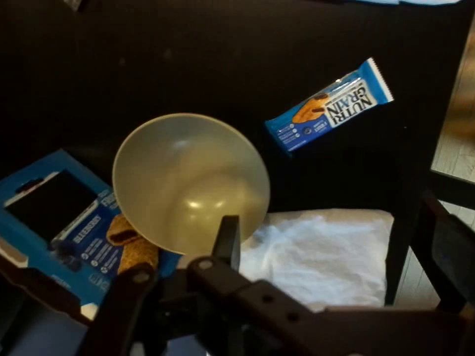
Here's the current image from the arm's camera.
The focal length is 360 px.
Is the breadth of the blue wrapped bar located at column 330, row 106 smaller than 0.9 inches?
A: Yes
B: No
B: No
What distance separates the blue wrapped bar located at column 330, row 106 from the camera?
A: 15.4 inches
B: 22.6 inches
A: 15.4 inches
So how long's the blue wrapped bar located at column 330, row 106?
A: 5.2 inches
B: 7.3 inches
A: 5.2 inches
